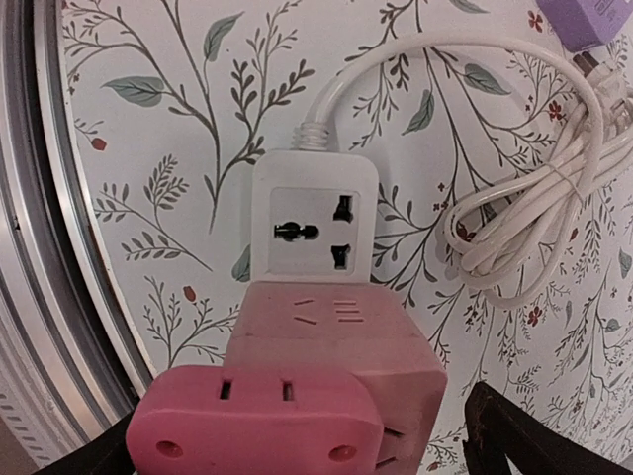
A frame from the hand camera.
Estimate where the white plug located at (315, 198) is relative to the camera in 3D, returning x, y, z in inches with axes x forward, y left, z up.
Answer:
(5.0, 0.0, 0.5)
